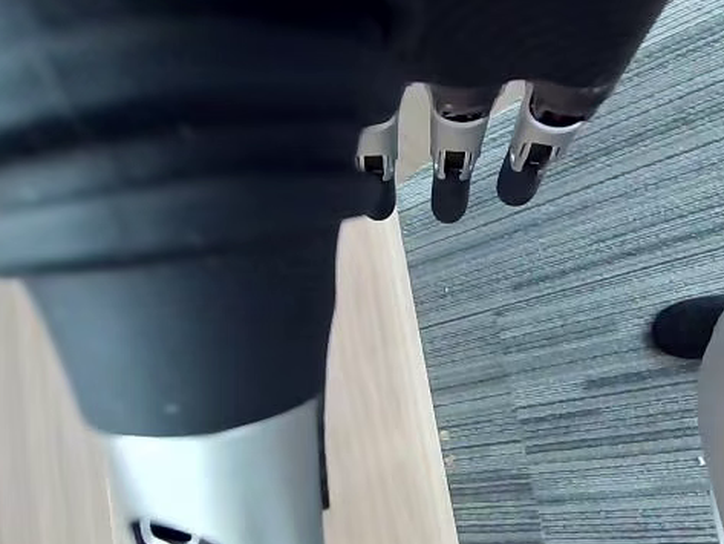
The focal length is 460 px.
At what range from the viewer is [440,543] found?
1.871ft

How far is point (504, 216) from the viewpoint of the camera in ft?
2.156

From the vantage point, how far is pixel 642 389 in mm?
529

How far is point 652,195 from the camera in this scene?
560mm

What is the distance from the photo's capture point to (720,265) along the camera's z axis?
51.0cm

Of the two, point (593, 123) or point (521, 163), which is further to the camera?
point (593, 123)

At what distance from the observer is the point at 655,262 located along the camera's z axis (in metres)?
0.545

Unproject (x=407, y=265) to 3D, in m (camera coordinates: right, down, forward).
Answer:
(0.072, -0.009, 0.727)

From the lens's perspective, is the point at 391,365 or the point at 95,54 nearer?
the point at 95,54

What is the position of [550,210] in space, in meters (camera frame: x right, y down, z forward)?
(0.251, -0.081, 0.622)

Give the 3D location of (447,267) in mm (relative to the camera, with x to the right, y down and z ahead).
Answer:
(128, -6, 692)

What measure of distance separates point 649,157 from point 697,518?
426 millimetres

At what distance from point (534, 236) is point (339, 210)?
0.619 meters

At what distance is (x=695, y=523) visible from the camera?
0.476 metres

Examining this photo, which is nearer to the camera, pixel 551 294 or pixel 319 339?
pixel 319 339

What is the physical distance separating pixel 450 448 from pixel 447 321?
185 millimetres

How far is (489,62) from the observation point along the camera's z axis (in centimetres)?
7.7

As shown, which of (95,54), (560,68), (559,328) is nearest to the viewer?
(95,54)

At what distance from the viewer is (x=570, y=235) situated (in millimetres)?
604

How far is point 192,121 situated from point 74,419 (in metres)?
0.354

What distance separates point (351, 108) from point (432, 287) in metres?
0.655

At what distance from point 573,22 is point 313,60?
0.150 feet

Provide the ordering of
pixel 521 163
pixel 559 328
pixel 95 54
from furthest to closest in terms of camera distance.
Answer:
pixel 559 328, pixel 521 163, pixel 95 54
